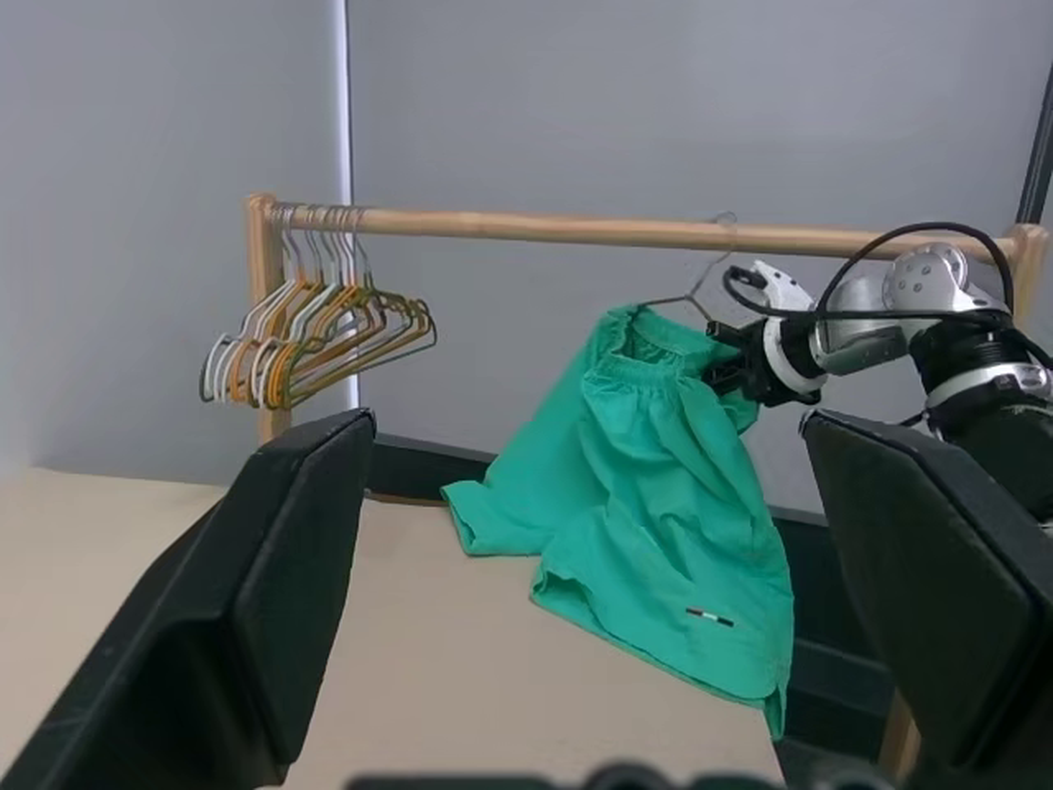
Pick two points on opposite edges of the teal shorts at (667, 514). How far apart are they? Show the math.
Real span ≈ 24.1 cm
Edges: (599, 635), (738, 389)
Apparent span = √((738 − 599)² + (635 − 389)²) = 283 px
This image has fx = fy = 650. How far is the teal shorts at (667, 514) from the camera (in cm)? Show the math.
Depth = focal length × real span / apparent span = 650 × 24.1 / 283 = 55.4 cm
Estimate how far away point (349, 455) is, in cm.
9.3
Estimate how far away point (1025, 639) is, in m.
0.06
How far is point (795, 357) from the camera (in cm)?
49.5
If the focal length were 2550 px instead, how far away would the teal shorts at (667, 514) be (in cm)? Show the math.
Depth = focal length × real span / apparent span = 2550 × 24.1 / 283 = 217.2 cm
